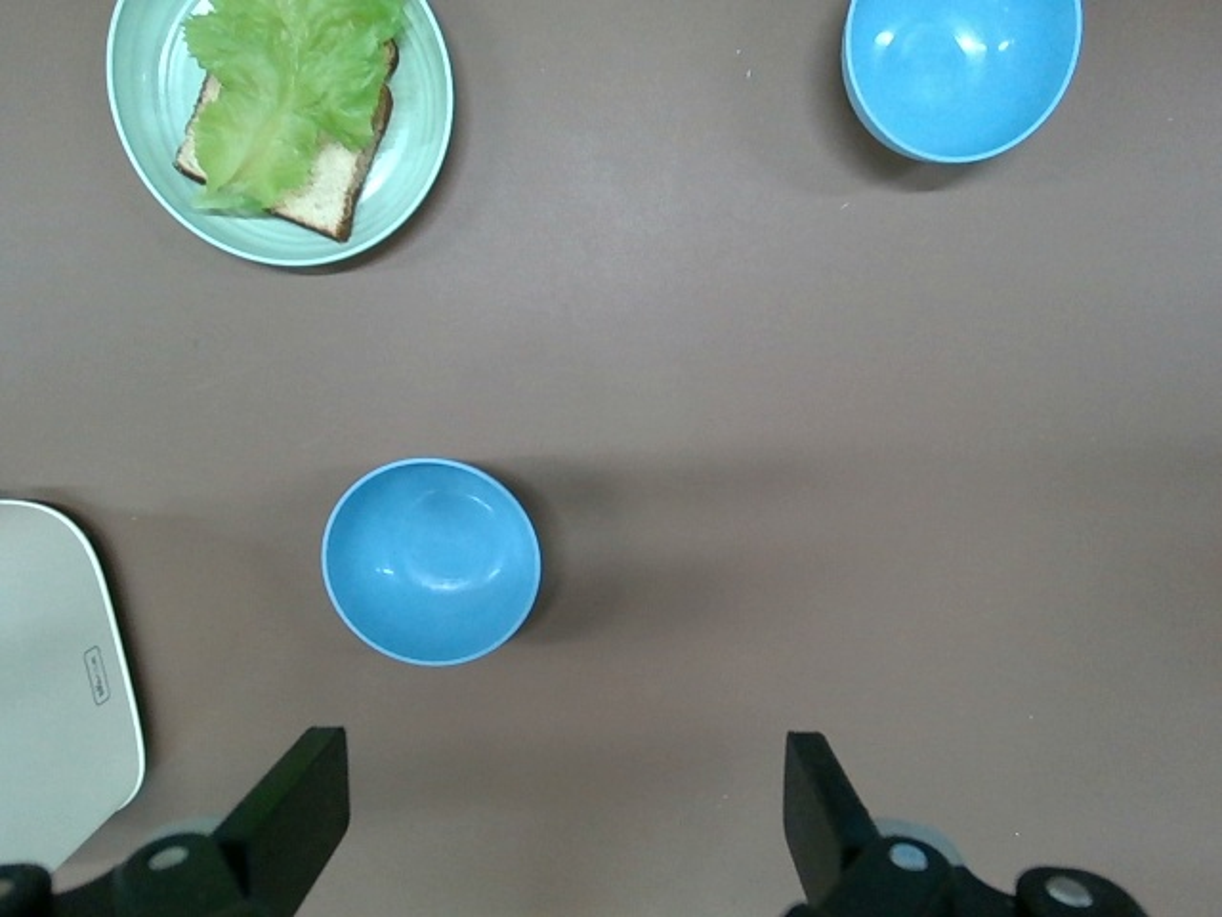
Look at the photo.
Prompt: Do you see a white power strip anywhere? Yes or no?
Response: No

